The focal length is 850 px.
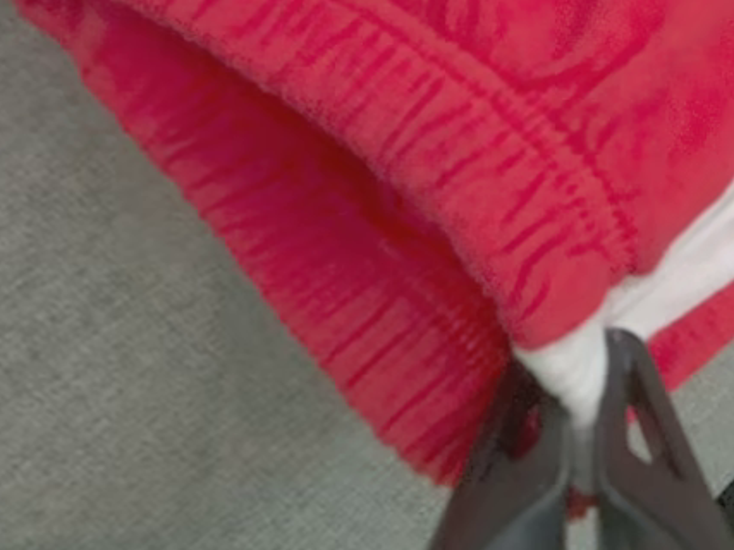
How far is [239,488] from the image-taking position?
180 mm

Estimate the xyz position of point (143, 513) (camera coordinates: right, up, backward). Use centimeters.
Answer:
(-4.3, -4.7, -17.6)

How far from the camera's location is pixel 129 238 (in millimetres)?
172

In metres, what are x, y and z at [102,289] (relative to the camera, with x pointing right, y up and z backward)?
(-0.048, -0.003, -0.171)

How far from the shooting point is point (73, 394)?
171 mm

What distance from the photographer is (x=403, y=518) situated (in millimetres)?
191

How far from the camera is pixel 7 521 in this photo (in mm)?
170

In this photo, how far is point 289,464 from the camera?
7.20 inches

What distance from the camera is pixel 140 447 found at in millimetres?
175

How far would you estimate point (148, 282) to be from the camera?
0.567ft

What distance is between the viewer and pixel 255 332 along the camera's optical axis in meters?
0.178
